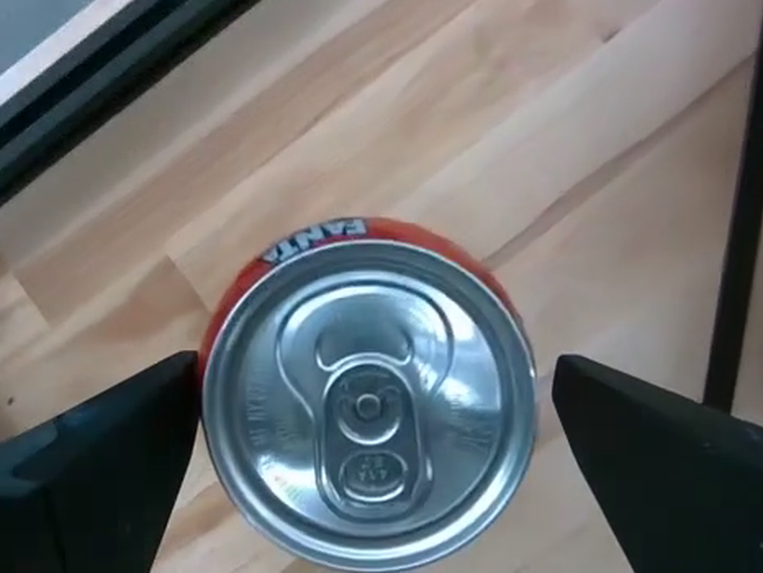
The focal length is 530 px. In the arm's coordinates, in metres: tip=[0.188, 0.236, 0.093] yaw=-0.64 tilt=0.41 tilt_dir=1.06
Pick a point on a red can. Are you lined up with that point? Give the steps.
Red can: at (367, 413)
Where the gripper would land: (381, 375)
Gap right in the image ≈ -0.003 m
Gap up in the image ≈ -0.002 m
Image right, in the arm's axes = (cos(yaw), sin(yaw)) = (cos(-0.64), sin(-0.64)) = (0.802, -0.597)
Image up, in the arm's axes = (-sin(yaw), cos(yaw)) = (0.597, 0.802)
Move = gap right × image right + gap up × image up = -0.003 × (0.802, -0.597) + (-0.002) × (0.597, 0.802) = (-0.004, 0.000) m
Goal = tip + move = (0.188, 0.236) + (-0.004, 0.000) = (0.184, 0.236) m
Distance to move = √((-0.004)² + 0.000²) = 0.004 m
Lined up (within 0.02 m)? 0.004 < 0.02, so yes
